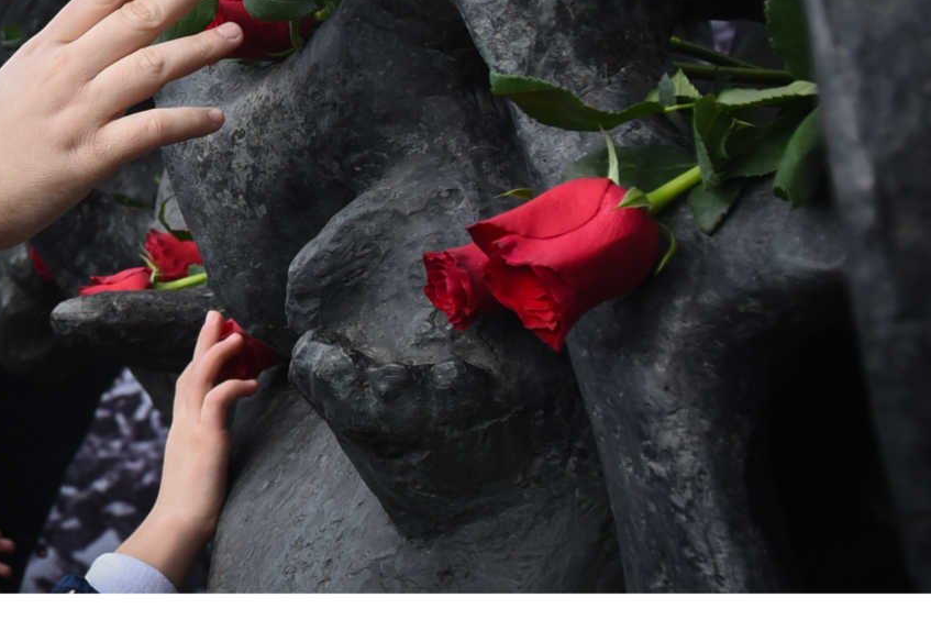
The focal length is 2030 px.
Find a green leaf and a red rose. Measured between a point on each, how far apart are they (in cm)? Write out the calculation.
Green leaf: pixel (564, 104), depth ≈ 71.4 cm
Red rose: pixel (566, 254), depth ≈ 69.0 cm
Difference in the image plane ≈ 5.1 cm
Depth difference = 71.4 - 69.0 = 2.4 cm
Total distance = √(difference in the image plane² + depth difference²) = √(5.1² + 2.4²) = 5.6 cm
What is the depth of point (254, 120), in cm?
95.3
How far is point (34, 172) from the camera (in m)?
0.756
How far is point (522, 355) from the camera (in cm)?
84.0
